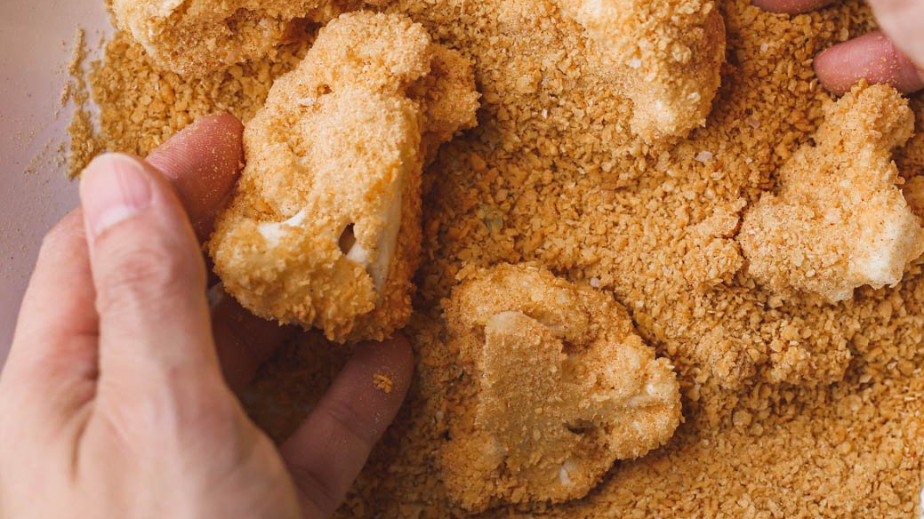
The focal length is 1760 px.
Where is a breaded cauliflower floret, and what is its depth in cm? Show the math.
Position in the image: (341, 179)
Edge pixels: (284, 323), (405, 19)
Size in the image = √((405 − 284)² + (323 − 19)²) = 327 px
True size ≈ 6.8 cm
Distance from the camera = focal length × true size ÷ size in the image = 1760 × 6.8 ÷ 327 = 36.6 cm
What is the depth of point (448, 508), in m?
0.390
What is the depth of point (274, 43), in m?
0.381
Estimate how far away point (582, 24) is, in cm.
37.3
